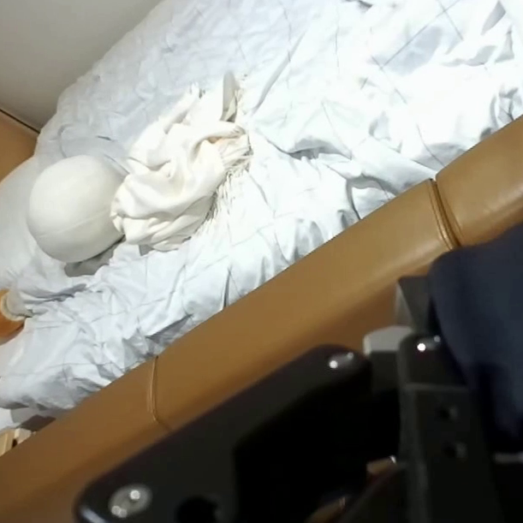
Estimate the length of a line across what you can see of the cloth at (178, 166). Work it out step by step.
Physical size ≈ 52.2 cm
Edges: (126, 240), (237, 85)
Size in pixels = √((237 - 126)² + (240 - 85)²) = 191 px
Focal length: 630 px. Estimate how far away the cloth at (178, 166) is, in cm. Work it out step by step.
Depth = focal length · physical size / size in pixels = 630 · 52.2 / 191 = 172.2 cm
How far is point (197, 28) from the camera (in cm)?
210.7
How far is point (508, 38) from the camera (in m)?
1.087
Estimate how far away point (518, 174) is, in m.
0.818
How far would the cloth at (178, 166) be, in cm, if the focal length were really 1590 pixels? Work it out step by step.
Depth = focal length · physical size / size in pixels = 1590 · 52.2 / 191 = 434.5 cm
